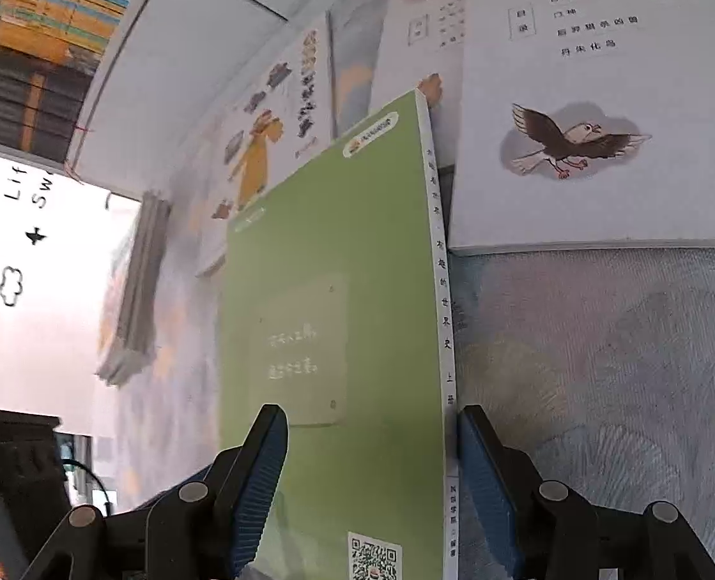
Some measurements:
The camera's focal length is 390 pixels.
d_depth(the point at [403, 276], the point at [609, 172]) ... 3.9 cm
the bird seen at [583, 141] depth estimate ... 11.2 cm
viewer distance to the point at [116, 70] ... 42.3 cm
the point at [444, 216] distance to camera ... 14.9 cm
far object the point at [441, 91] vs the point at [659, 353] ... the point at [441, 91]
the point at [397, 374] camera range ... 13.5 cm
